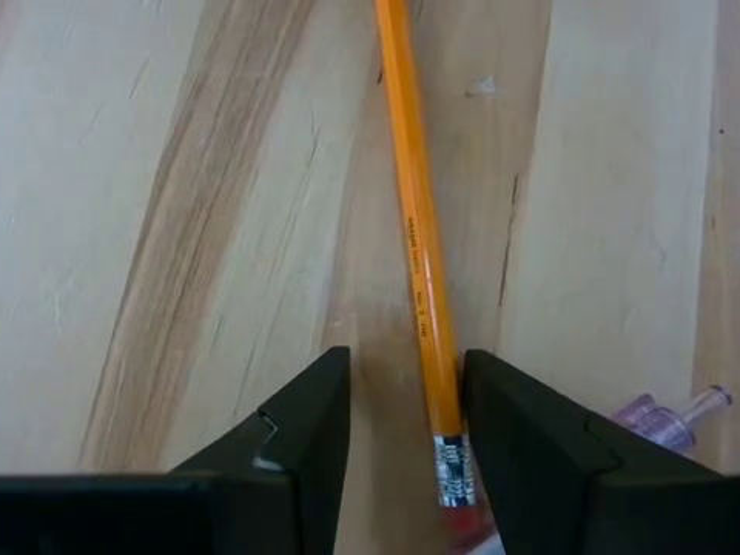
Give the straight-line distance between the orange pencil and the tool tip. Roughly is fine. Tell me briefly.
About 10 mm.

